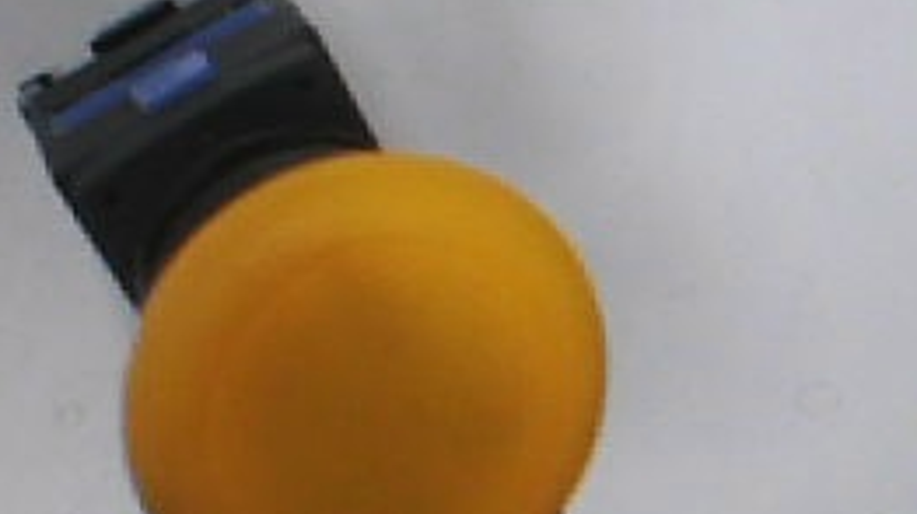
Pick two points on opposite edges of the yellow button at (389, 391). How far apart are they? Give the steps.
Real size: about 3.7 cm
Edge pixels: (127, 391), (600, 391)
Size in pixels = 600 - 127 = 473 px
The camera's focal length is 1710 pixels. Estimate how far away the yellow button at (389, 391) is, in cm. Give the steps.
Distance = focal length * real size / size in pixels = 1710 * 3.7 / 473 = 13.4 cm
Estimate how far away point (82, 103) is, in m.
0.17
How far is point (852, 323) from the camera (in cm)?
23.5
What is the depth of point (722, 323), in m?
0.23
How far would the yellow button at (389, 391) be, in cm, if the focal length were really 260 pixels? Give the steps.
Distance = focal length * real size / size in pixels = 260 * 3.7 / 473 = 2.0 cm
